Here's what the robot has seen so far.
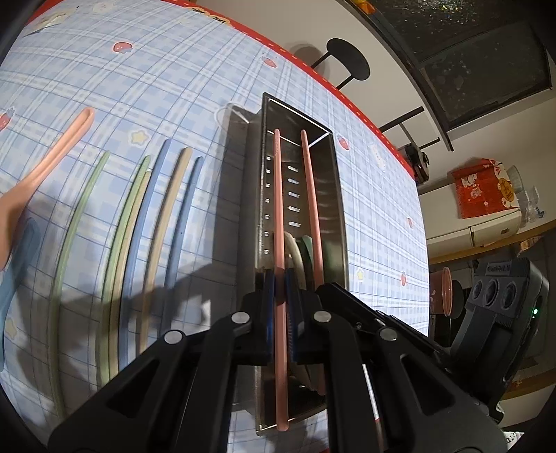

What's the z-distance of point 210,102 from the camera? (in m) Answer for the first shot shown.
Point 210,102 has a depth from the camera of 0.188 m.
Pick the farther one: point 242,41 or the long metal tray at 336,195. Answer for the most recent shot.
Seen from the camera, of point 242,41 and the long metal tray at 336,195 the further one is point 242,41.
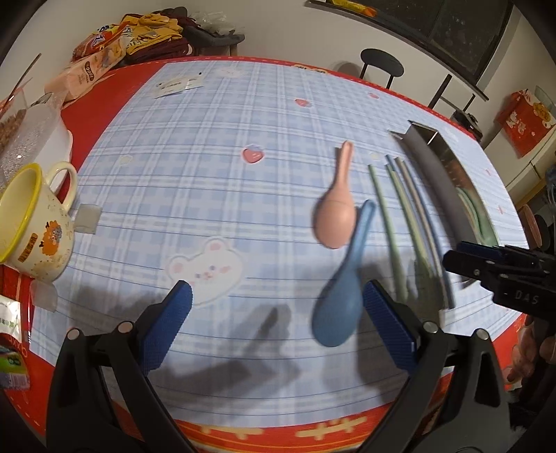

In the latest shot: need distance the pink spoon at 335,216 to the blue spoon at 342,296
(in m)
The actual distance between the pink spoon at 335,216 and the blue spoon at 342,296 is close to 0.072 m.
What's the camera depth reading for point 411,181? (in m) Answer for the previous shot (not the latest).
The photo places point 411,181 at a depth of 0.549 m.
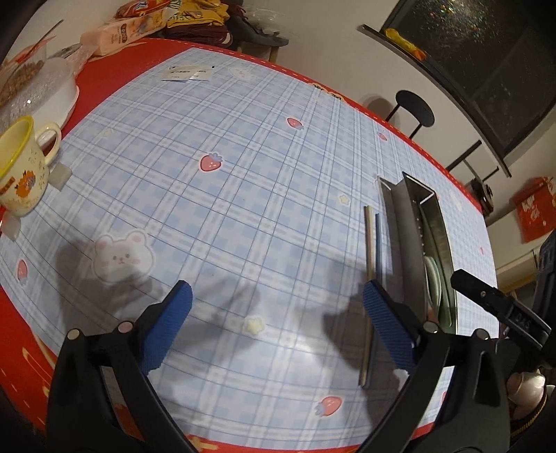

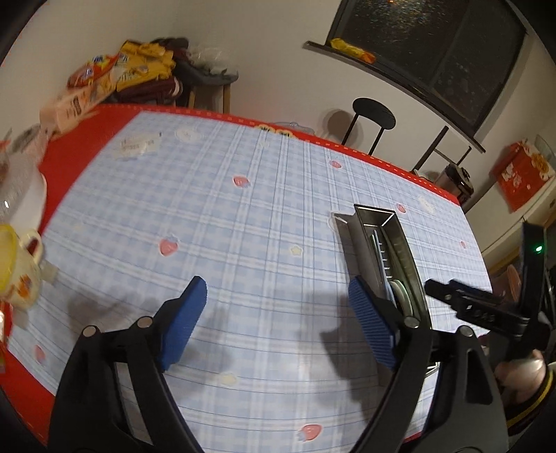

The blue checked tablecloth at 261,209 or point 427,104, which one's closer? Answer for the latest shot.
When point 427,104 and the blue checked tablecloth at 261,209 are compared by distance to the camera, the closer is the blue checked tablecloth at 261,209.
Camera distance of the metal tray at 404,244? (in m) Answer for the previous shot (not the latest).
The distance from the camera to the metal tray at 404,244 is 0.264 m.
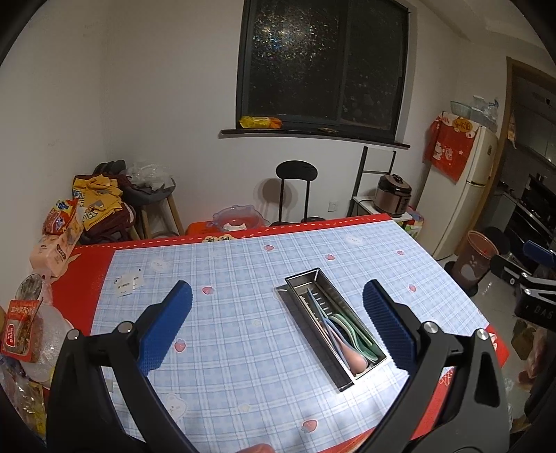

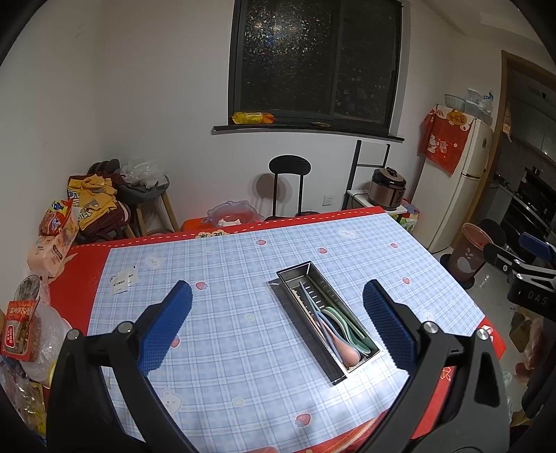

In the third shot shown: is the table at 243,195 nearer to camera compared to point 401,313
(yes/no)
no
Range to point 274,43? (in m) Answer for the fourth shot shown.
The z-distance from the camera to point 274,43 is 0.802 m.
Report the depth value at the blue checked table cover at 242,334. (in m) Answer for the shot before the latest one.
The blue checked table cover at 242,334 sits 0.395 m from the camera.
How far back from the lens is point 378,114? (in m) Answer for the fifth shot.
The distance from the camera to point 378,114 is 1.498 m.
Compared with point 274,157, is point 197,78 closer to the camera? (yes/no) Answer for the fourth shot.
no
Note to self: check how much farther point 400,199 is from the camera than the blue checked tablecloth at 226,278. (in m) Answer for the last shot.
The front-to-back separation from the blue checked tablecloth at 226,278 back to point 400,199 is 0.901 m.
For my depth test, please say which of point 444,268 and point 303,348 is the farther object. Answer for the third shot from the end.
Of point 444,268 and point 303,348, the camera is farther from point 444,268.
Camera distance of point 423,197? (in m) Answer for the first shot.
The camera is separated from point 423,197 by 1.605 m.
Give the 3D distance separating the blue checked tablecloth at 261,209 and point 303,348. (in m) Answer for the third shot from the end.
The actual distance between the blue checked tablecloth at 261,209 and point 303,348 is close to 0.206 m.
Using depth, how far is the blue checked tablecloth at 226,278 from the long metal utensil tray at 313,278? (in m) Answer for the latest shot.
The distance of the blue checked tablecloth at 226,278 from the long metal utensil tray at 313,278 is about 0.215 m.
